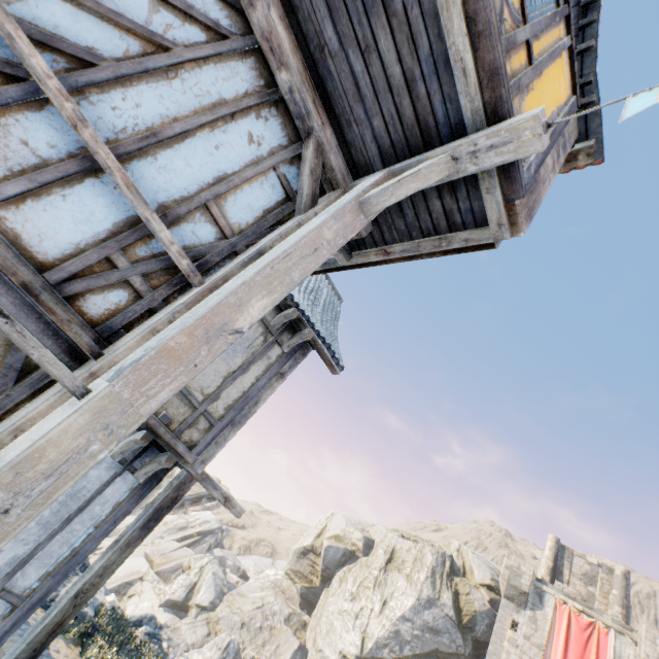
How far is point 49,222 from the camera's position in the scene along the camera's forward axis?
2.15 m

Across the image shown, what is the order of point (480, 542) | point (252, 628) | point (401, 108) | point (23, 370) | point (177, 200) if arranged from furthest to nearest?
point (480, 542), point (252, 628), point (401, 108), point (177, 200), point (23, 370)

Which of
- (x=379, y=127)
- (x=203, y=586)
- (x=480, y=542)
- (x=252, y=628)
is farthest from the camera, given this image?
(x=480, y=542)

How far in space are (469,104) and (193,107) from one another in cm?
225

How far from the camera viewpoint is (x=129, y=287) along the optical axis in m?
2.47

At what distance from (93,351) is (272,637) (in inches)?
1404

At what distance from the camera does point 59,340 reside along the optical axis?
7.07ft

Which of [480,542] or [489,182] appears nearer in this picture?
[489,182]

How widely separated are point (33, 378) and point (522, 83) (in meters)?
4.28

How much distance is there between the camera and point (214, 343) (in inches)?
75.7

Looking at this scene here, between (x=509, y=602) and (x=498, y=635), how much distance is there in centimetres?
221

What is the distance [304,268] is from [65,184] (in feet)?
5.50

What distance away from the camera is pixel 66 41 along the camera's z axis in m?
2.16

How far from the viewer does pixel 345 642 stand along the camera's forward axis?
81.6 ft

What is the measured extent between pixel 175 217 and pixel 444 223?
8.26 ft

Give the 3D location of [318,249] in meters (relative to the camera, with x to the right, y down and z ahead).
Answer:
(-0.08, -0.60, 2.48)

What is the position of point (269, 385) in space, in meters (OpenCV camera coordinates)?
(-1.11, 1.04, 6.09)

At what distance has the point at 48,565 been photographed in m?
4.39

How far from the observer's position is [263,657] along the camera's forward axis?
25.5m

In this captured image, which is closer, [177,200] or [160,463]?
[177,200]

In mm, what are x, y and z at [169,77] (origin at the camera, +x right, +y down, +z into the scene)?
(-1283, -2018, 2641)

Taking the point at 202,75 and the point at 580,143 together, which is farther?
the point at 580,143

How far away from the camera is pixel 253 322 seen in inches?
82.7
